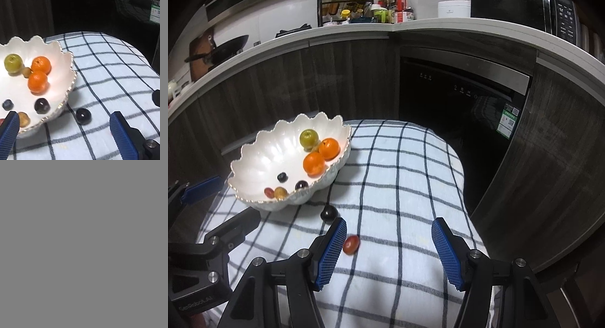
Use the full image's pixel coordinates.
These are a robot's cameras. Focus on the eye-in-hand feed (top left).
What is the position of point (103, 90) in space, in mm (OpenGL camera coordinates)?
(50, -23, -316)

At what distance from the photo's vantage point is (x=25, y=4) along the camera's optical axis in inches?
27.21

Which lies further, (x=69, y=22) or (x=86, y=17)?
(x=69, y=22)

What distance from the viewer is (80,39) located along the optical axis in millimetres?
474

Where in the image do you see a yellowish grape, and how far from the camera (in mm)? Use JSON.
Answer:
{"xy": [23, 119], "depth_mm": 236}

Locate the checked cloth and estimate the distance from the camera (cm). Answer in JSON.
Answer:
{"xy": [116, 78], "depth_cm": 34.1}

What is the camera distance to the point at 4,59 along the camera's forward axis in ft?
1.085

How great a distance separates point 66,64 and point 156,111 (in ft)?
0.672

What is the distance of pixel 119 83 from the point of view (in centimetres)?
32.8

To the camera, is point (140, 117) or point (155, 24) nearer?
point (140, 117)

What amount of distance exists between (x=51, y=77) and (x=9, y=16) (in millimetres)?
524

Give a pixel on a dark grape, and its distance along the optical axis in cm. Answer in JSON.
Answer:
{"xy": [42, 105], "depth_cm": 25.9}

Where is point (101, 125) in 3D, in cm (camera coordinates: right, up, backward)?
(3.9, -8.0, -25.8)

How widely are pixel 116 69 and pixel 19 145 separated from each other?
0.272 metres

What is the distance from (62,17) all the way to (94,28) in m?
0.206

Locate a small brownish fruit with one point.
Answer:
(26, 71)

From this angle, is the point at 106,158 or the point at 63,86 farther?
the point at 63,86

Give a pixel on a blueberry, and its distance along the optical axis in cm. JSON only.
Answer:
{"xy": [8, 104], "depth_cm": 26.8}

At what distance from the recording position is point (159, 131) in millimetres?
235

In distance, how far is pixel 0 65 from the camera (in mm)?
357

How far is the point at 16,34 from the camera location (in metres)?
0.733

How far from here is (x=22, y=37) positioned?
2.543 ft

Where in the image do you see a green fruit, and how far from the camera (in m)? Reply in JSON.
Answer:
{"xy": [13, 63], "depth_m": 0.328}
